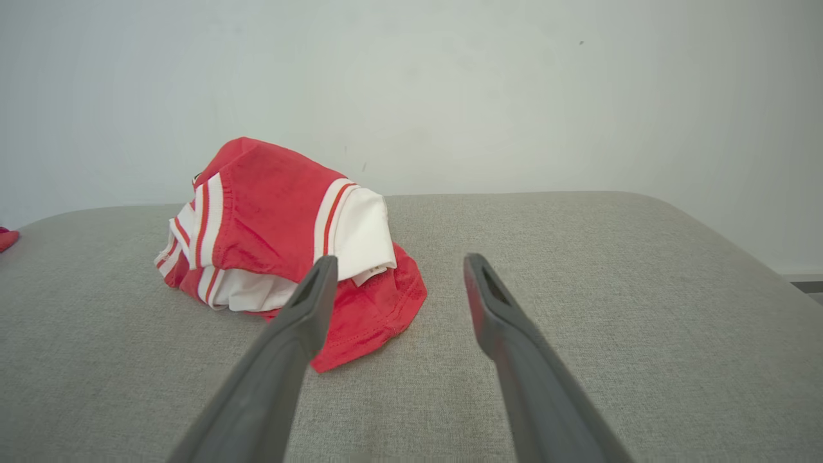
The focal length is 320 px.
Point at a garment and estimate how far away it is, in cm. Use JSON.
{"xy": [278, 213], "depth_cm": 22.7}
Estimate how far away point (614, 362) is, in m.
0.209
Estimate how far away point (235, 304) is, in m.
0.235
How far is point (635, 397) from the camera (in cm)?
19.1
